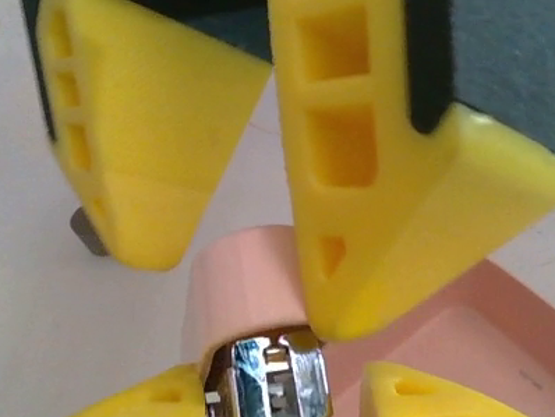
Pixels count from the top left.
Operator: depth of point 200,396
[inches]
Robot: 3.1
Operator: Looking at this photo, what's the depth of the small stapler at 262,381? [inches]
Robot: 3.0
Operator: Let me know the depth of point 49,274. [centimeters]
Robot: 36.9
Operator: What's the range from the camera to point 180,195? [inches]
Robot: 4.9
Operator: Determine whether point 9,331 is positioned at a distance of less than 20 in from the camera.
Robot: Yes.
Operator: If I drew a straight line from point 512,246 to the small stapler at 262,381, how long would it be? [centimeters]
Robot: 26.8
